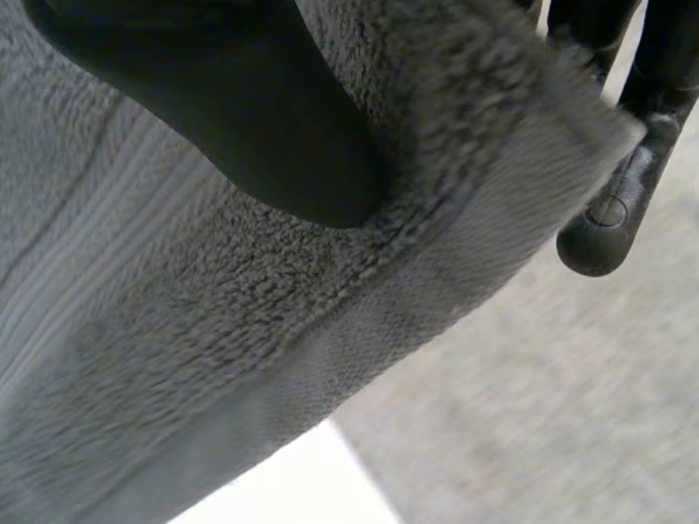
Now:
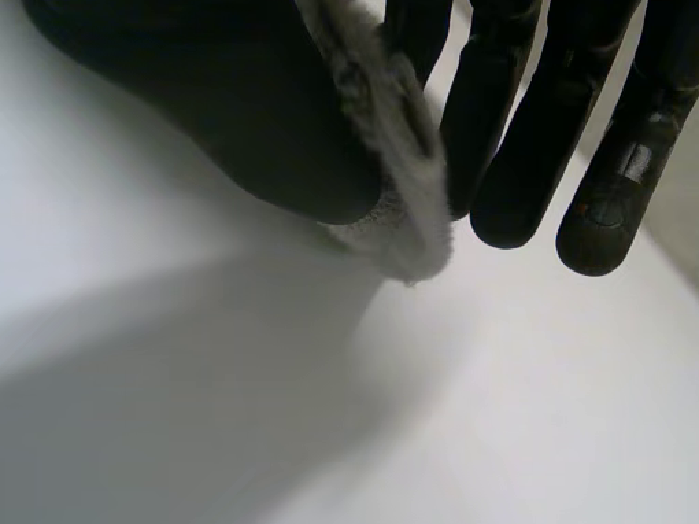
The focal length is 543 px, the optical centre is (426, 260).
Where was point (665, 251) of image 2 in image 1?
[383, 493]
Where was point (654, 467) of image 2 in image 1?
out of view
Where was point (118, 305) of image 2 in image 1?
out of view
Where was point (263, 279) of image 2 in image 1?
out of view
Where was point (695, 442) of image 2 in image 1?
out of view
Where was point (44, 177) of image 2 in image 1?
out of view
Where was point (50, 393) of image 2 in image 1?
out of view
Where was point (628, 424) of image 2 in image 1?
out of view
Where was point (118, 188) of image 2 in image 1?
out of view
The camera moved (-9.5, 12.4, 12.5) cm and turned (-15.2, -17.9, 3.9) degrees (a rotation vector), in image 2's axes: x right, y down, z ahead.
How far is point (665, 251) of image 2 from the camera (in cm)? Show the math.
Same point in image 1: (383, 493)
Lens distortion: small
Corrected for the turn = (383, 493) rotated by (15.2, 17.9, -3.9) degrees = (563, 336)
Parallax in x = 563 − 665 = -102 px
Pixels from centre = 563 − 426 = 137 px
Depth = (focal length × move right − pixels from centre × move ahead) ÷ parallax = (543 × (-9.5) − 137 × 12.5) ÷ (-102) = (-5158.5 − 1712.5) ÷ (-102) = -6871 ÷ (-102) = 67.4 cm
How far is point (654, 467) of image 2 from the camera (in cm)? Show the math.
Same point in image 1: out of view, so can't triangulate
Depth by eye ≈ 32.5 cm
